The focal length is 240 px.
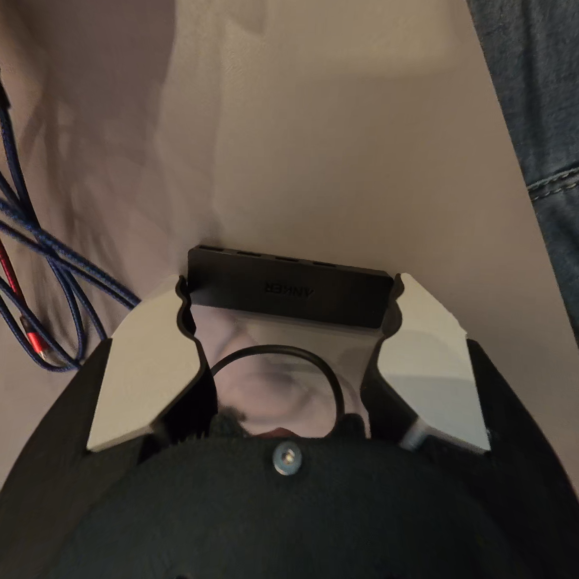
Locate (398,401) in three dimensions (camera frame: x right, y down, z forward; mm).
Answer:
(28, 29, 63)

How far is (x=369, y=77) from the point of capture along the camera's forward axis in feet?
0.36

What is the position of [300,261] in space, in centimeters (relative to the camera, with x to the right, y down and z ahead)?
(0.6, -1.4, 12.4)

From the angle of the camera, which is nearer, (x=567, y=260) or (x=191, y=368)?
(x=191, y=368)

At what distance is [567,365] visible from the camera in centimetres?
15.6

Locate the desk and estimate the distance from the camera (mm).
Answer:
[313,141], 119 mm

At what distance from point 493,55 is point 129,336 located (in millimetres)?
246

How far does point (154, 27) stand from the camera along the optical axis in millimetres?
106

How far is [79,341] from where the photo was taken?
147mm

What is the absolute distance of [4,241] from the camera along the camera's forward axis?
0.433ft

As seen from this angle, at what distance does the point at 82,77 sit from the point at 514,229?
0.740 ft

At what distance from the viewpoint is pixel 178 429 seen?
64mm

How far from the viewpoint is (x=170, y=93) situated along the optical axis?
0.371 ft

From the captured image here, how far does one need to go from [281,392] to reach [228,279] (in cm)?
8.6

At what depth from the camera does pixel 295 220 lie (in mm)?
130

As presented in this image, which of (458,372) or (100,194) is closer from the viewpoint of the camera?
(458,372)

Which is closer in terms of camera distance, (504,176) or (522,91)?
(504,176)

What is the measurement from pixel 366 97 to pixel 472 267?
0.346ft

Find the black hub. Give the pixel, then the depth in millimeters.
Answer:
[288,292], 129 millimeters
